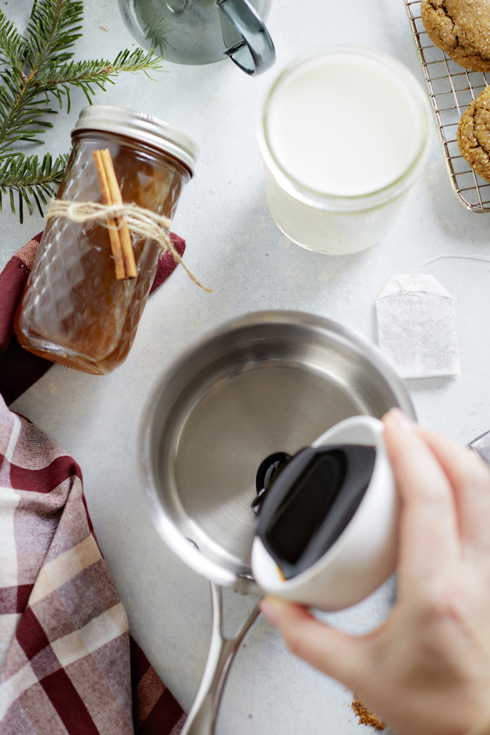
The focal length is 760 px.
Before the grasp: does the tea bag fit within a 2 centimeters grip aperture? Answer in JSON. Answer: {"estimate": false}
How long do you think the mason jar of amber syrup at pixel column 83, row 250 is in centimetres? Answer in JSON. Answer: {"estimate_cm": 13.5}
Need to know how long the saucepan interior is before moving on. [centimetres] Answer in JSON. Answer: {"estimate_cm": 14.8}
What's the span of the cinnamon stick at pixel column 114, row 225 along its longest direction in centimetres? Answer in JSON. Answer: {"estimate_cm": 6.4}
